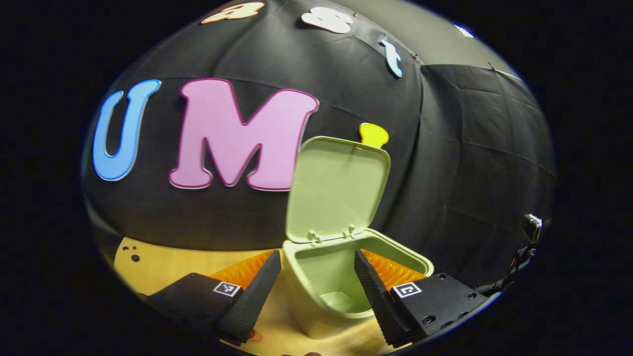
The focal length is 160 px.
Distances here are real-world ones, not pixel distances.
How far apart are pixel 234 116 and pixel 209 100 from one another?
0.089 meters

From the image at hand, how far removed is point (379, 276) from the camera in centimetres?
9.2

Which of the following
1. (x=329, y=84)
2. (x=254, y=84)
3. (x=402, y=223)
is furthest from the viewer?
(x=402, y=223)

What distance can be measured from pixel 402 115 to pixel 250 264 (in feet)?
2.569

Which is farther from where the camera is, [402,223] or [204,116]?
[402,223]

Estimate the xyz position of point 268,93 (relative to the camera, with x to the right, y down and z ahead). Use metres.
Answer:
(-0.122, -0.254, 0.329)

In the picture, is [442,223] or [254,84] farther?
[442,223]

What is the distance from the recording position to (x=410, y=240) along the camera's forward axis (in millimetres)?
714

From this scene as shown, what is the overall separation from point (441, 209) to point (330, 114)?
719mm

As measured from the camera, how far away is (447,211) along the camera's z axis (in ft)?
1.884

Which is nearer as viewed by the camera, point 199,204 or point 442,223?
point 199,204

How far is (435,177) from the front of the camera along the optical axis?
638 millimetres

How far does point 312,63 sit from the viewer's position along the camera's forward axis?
33.9 centimetres

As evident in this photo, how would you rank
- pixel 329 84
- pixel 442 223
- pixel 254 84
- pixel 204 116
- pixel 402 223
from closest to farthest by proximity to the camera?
1. pixel 204 116
2. pixel 254 84
3. pixel 329 84
4. pixel 442 223
5. pixel 402 223

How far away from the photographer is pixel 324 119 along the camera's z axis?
1.401 feet

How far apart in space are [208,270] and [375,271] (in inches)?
20.70

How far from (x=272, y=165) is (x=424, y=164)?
2.409ft

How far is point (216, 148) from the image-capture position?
12.25 inches

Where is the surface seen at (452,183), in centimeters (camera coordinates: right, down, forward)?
(66.1, 1.1, 56.4)

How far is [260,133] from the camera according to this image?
35.0 cm

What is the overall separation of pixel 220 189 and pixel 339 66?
553 mm

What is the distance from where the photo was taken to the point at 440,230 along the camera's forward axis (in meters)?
0.590

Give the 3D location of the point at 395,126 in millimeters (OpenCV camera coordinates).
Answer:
(341, -269, 586)
